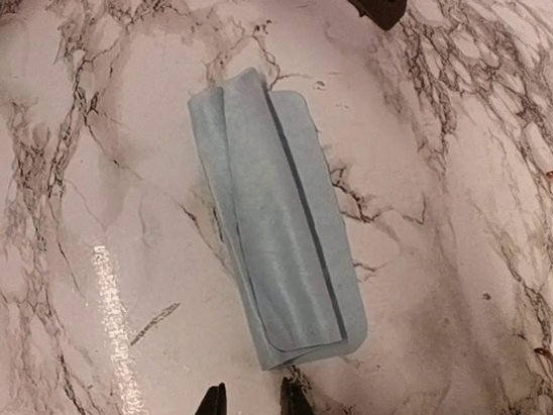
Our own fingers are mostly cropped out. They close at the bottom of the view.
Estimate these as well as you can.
> I'm trying to aim at the pale blue cloth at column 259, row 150 — tell me the sideways and up/down shift. Use metres.
Right 0.004 meters, up 0.047 meters.
> Along the approach vector, what's the offset from the TCP to the pale blue cloth, in metres?
Roughly 0.104 meters.
